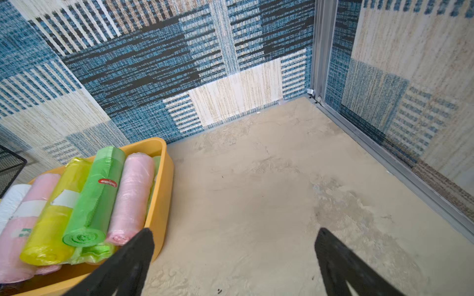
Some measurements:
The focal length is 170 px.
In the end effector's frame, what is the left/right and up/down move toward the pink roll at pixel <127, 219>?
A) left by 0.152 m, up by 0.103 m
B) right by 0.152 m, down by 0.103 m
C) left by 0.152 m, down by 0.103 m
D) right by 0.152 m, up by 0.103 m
C
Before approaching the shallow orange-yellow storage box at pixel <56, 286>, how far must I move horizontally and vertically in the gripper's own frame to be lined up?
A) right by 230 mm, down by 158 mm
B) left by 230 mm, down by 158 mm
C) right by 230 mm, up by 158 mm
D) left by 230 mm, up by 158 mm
B
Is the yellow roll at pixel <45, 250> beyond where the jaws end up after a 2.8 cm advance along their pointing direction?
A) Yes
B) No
A
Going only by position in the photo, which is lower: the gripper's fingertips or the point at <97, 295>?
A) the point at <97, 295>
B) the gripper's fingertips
A
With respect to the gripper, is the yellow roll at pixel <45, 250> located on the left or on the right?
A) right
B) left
B
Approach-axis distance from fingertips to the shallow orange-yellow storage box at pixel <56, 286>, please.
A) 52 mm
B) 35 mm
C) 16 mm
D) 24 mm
A
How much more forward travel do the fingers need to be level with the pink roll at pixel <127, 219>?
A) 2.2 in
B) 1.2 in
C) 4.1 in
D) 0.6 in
C
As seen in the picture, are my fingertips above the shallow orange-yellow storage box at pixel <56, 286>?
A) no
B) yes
B
